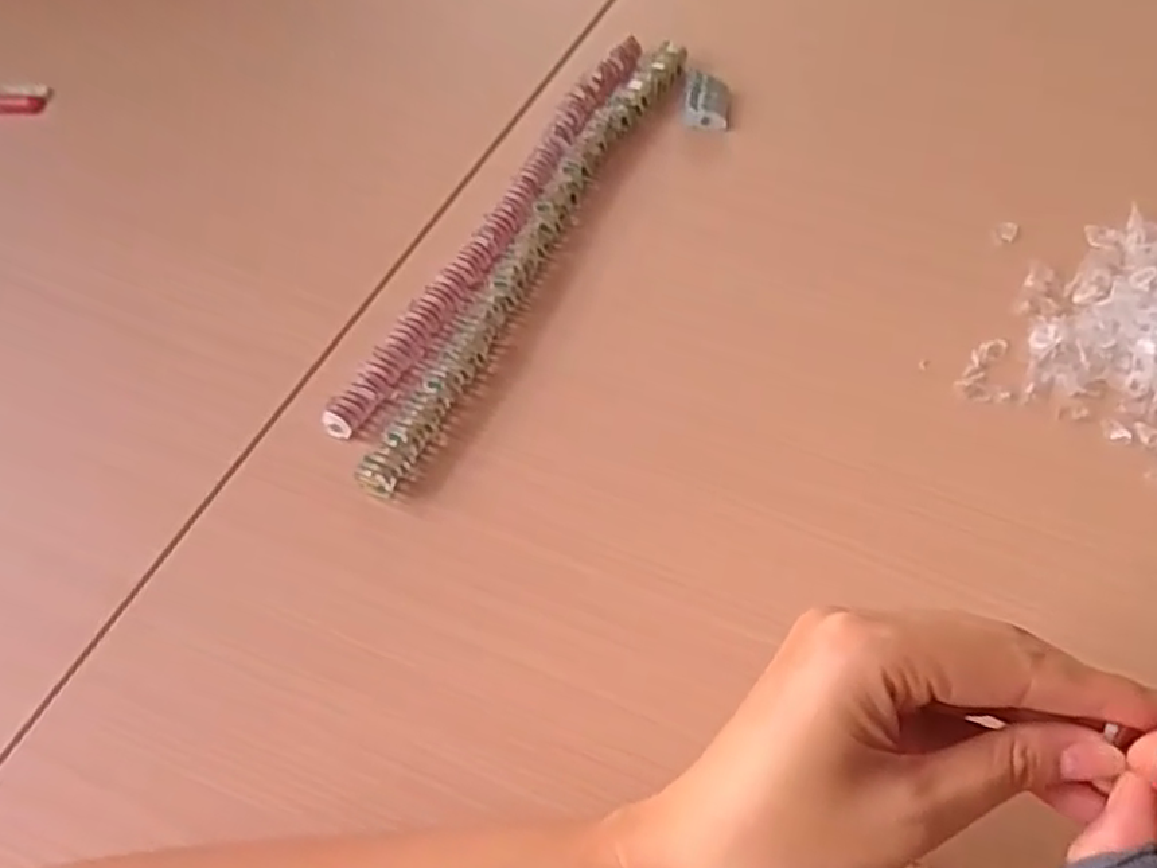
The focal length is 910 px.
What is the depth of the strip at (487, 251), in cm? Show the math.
Endpoints: (636, 41), (333, 436)
Physical size ≈ 22.6 cm
Size in pixels = √((636 − 333)² + (436 − 41)²) = 498 px
Depth = focal length × physical size / size in pixels = 910 × 22.6 / 498 = 41.3 cm
